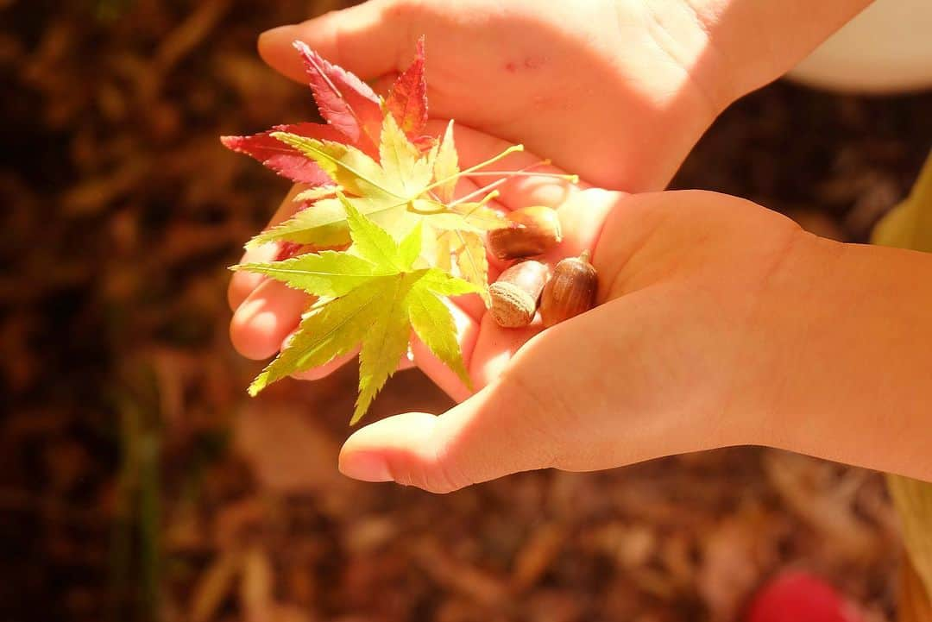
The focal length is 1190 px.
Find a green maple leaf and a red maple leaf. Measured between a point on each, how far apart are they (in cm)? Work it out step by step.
Green maple leaf: pixel (366, 306), depth ≈ 25.0 cm
Red maple leaf: pixel (341, 121), depth ≈ 26.8 cm
Difference across the image ≈ 4.2 cm
Depth difference = 26.8 - 25.0 = 1.8 cm
Distance = √(difference across the image² + depth difference²) = √(4.2² + 1.8²) = 4.6 cm
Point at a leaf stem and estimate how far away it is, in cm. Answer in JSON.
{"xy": [522, 174], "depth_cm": 29.5}
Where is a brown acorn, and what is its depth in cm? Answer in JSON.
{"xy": [569, 290], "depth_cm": 26.5}
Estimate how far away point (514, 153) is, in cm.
30.5
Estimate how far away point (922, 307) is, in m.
0.237
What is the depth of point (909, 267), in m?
0.242
